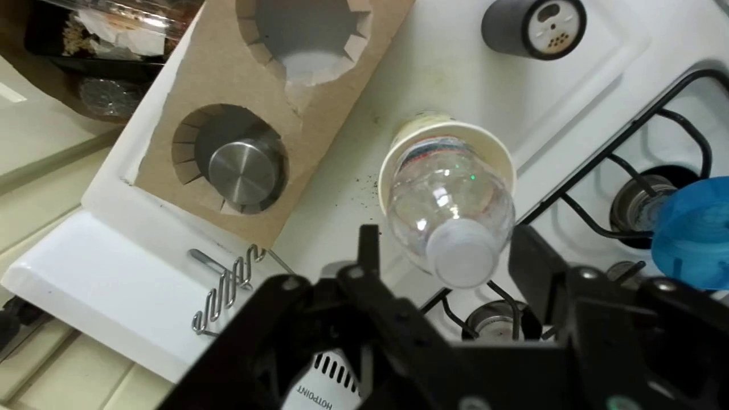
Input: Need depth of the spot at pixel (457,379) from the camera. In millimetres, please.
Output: 74mm
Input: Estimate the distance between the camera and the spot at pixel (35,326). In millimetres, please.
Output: 375mm
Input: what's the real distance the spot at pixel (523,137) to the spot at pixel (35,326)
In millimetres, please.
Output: 468mm
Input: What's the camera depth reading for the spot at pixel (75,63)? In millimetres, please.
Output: 497mm
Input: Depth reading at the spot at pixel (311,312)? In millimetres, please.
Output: 114mm
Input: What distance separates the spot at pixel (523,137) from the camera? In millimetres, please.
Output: 371mm
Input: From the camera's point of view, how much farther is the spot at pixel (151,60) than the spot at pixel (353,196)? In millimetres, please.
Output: 155mm
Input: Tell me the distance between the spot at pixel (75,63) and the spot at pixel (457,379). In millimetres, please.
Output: 593mm
